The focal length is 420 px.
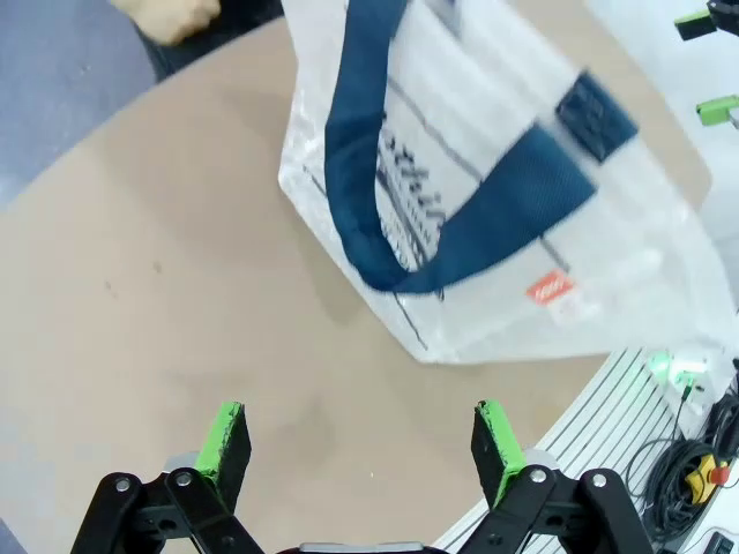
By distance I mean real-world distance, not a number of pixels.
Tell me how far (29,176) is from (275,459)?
1.348 meters

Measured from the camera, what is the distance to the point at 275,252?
1.334 feet

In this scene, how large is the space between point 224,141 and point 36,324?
11.36 inches

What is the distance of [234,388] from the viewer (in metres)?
0.381

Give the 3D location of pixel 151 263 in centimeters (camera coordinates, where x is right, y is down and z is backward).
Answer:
(-21.8, -1.9, -38.1)

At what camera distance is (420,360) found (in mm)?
414

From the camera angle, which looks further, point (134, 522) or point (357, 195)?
point (357, 195)

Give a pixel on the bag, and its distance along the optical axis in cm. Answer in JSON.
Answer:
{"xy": [497, 219], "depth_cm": 19.3}

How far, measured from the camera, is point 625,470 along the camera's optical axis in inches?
23.55

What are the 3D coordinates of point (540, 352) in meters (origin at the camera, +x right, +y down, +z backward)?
(0.123, 0.050, -0.279)

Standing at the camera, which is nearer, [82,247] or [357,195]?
[357,195]

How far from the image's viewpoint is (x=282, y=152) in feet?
1.381

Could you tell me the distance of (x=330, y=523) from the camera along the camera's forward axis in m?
0.378

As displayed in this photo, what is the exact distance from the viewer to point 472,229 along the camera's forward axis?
20.9 cm

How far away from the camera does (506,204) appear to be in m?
0.183

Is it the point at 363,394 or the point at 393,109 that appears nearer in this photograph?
the point at 393,109

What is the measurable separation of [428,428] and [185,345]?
0.259 metres

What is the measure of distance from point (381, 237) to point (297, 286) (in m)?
0.121
